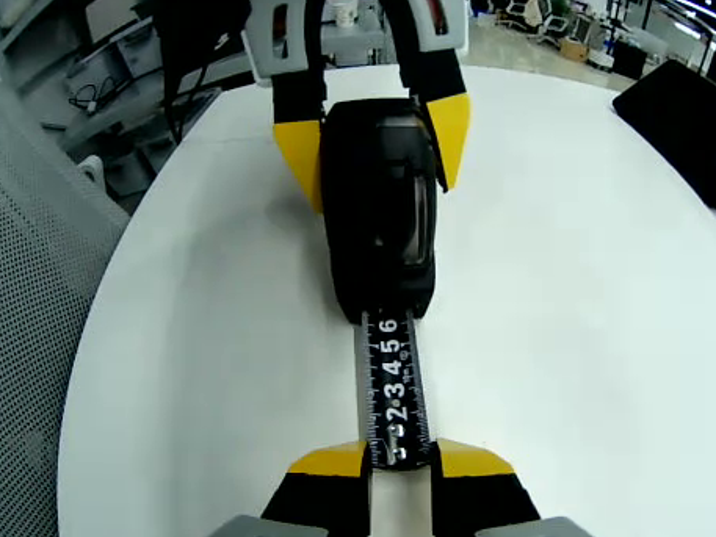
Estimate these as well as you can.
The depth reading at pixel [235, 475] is 11.7 cm.
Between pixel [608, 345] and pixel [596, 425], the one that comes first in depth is pixel [596, 425].
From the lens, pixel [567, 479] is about 9.9 cm away.
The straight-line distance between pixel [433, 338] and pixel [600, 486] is 10.9 cm.
